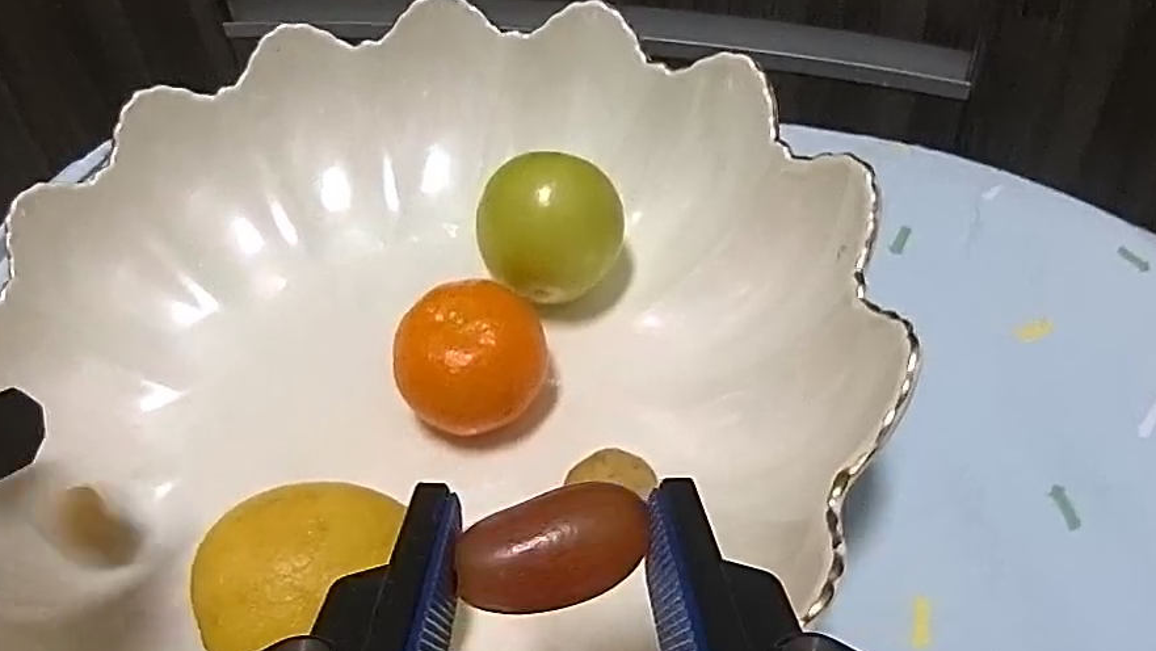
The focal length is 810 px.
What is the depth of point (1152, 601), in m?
0.175
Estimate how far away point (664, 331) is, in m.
0.260
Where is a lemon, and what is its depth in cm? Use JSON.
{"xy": [265, 565], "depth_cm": 16.1}
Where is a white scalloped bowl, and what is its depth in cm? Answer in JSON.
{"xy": [200, 309], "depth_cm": 28.1}
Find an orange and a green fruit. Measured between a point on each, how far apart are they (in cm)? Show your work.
Orange: at (470, 344), depth ≈ 22.1 cm
Green fruit: at (550, 221), depth ≈ 24.3 cm
Difference across the image ≈ 4.2 cm
Depth difference = 24.3 − 22.1 = 2.2 cm
Total distance = √(difference across the image² + depth difference²) = √(4.2² + 2.2²) = 4.7 cm
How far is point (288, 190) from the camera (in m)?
0.302
